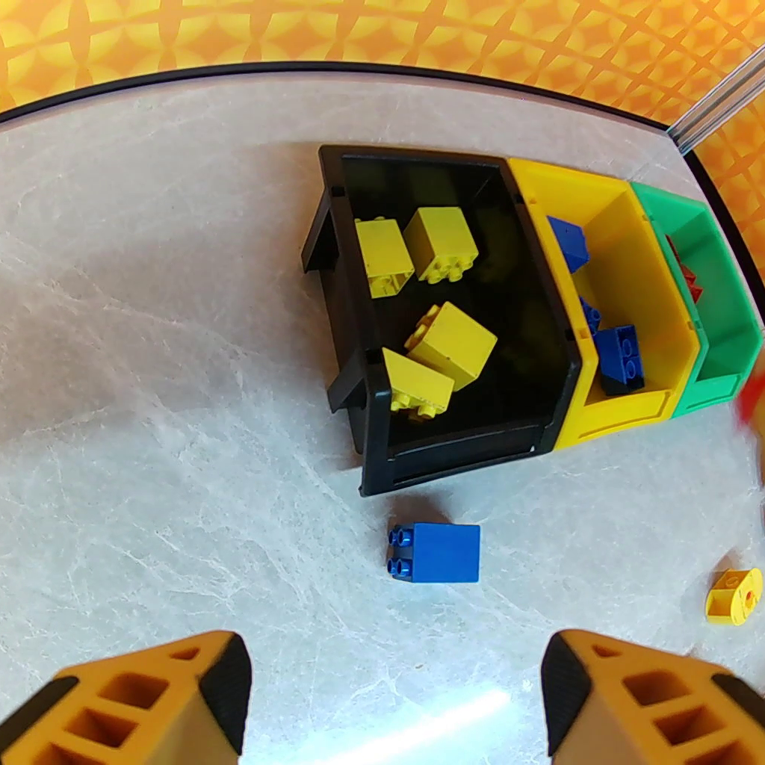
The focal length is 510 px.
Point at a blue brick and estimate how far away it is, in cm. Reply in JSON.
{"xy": [439, 553], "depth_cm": 25.1}
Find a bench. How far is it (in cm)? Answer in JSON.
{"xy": [131, 373], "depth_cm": 25.5}
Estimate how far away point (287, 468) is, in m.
0.270
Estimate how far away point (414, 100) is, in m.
0.382
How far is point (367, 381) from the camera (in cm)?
21.4
